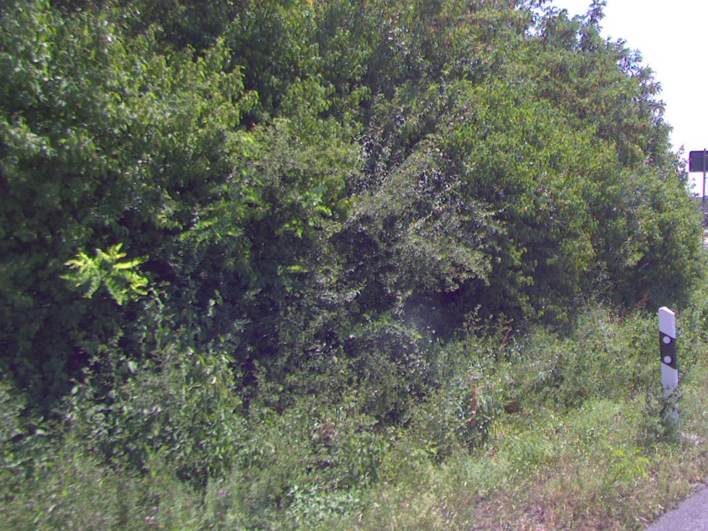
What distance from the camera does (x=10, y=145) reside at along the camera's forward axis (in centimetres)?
494

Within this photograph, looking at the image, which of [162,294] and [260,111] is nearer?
[162,294]

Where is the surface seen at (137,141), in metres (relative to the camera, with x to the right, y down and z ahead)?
(-1.78, -0.99, 5.52)

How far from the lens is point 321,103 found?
8.12 metres

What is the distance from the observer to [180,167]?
5.98 metres

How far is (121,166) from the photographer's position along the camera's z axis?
537 centimetres

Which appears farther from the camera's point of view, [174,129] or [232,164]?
[232,164]

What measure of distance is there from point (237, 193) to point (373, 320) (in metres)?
1.69

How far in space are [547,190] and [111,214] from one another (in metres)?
5.24

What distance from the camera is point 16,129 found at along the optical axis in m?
4.93

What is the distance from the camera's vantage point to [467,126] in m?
8.61

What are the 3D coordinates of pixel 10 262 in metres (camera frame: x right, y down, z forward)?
(-2.39, -0.02, 4.79)

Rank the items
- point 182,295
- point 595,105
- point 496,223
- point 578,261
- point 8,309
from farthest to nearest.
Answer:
1. point 595,105
2. point 578,261
3. point 496,223
4. point 182,295
5. point 8,309

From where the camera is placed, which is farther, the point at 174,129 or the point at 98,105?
the point at 174,129

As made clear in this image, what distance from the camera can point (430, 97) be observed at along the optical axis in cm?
900

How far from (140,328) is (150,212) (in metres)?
0.92

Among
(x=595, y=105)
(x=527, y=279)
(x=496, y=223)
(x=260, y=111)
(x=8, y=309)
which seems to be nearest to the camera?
(x=8, y=309)

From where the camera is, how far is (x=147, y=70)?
22.6ft

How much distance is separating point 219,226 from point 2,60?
198 centimetres

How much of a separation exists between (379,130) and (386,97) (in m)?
0.73

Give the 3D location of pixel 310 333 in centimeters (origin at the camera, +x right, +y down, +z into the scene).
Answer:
(-44, 66, 684)

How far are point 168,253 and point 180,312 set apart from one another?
50 centimetres

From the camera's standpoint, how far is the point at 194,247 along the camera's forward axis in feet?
19.0
